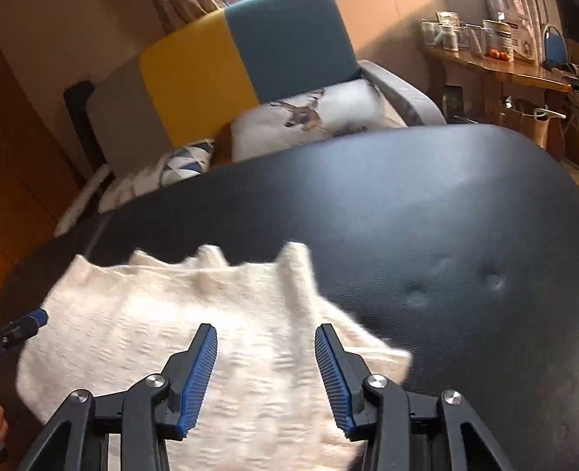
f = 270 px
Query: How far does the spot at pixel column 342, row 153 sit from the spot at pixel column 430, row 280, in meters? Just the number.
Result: 0.263
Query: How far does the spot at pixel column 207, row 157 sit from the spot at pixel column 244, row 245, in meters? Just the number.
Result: 0.625
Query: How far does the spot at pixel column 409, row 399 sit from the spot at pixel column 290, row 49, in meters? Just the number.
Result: 0.952
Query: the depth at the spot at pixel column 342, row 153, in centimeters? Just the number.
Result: 42.6
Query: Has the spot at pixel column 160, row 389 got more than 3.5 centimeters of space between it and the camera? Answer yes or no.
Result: Yes.
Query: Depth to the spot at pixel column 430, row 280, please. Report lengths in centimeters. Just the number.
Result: 24.1
